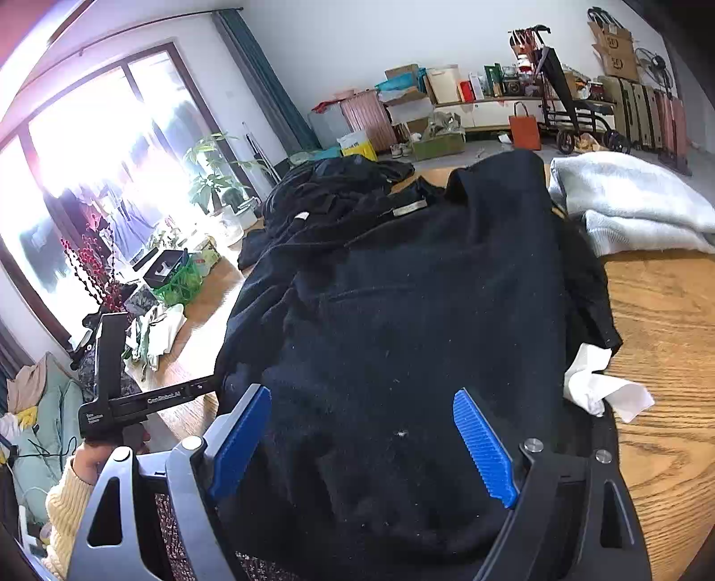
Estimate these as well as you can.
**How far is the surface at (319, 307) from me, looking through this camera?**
32.1 cm or so.

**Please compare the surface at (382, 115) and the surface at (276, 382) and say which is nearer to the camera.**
the surface at (276, 382)

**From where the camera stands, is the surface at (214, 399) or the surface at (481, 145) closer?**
The surface at (214, 399) is nearer.

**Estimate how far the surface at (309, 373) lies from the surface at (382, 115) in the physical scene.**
It's about 258.9 cm.

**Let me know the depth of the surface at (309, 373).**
Roughly 25.8 cm.

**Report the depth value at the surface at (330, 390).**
23.7 cm from the camera.

